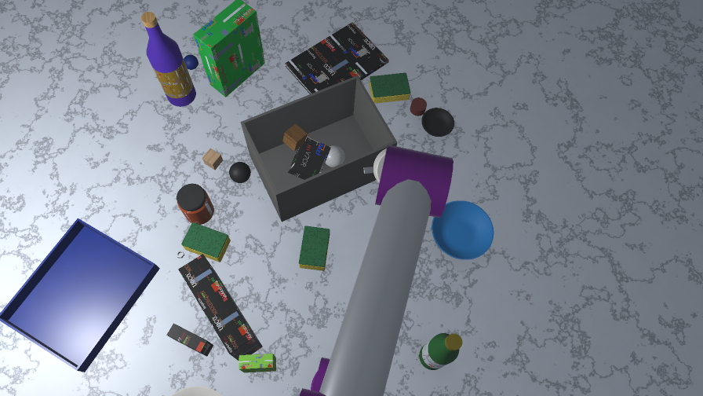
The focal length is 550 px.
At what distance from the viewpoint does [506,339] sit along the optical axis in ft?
4.137

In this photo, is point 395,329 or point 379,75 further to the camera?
point 379,75

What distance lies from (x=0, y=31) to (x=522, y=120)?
145.5cm

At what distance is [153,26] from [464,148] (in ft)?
2.650

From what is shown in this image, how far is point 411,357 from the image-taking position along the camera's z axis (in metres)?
1.236

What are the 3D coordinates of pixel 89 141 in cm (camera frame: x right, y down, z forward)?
(-66.9, -14.5, 140.7)

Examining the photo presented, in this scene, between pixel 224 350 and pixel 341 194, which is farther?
pixel 341 194

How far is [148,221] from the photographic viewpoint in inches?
52.44

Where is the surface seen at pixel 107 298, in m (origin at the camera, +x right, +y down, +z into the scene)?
(-0.555, 0.230, 1.254)

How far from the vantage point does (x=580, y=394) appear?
4.006 feet

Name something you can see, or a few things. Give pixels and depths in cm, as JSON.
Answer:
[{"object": "box", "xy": [220, 308], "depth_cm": 110.9}, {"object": "bowl", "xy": [463, 230], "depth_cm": 135.3}, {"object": "block", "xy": [213, 159], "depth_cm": 136.6}, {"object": "book", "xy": [336, 60], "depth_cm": 151.9}]

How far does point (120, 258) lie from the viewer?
1291mm

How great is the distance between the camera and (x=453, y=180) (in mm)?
1409

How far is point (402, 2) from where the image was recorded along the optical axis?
1624mm

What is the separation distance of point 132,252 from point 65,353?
254 mm

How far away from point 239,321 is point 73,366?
15.05 inches

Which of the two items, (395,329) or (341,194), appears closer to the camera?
(395,329)

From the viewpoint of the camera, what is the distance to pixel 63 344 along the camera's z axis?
1212 millimetres
